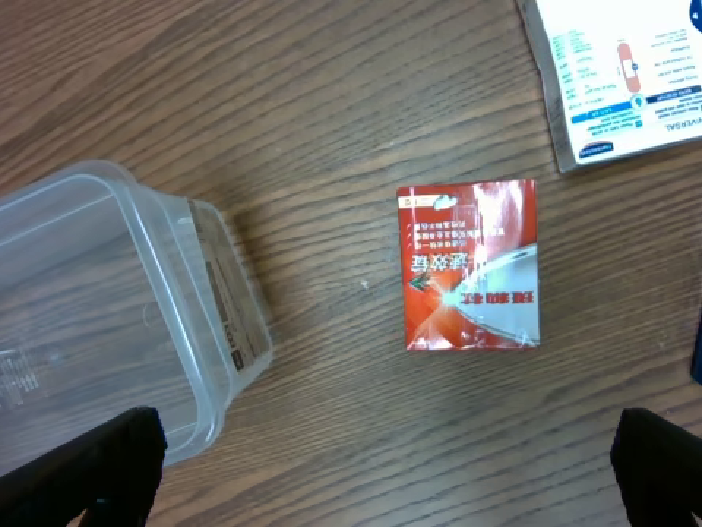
Operator: How far away along the pointing direction is the small red box at (x=465, y=221) from the gripper fingertips? Roughly is fine.
Robot: approx. 16 cm
Operator: Advance the TCP 10 cm along its approach direction: would it remain short of the container at (x=91, y=312)?
Robot: yes
Operator: Estimate how far the small red box at (x=465, y=221) sits to the left or right of the gripper tips. Roughly is fine.
Robot: right: 4 cm
Operator: Sideways, where's the container at (x=91, y=312) compared to the fingertips? Roughly is fine.
Robot: left: 19 cm
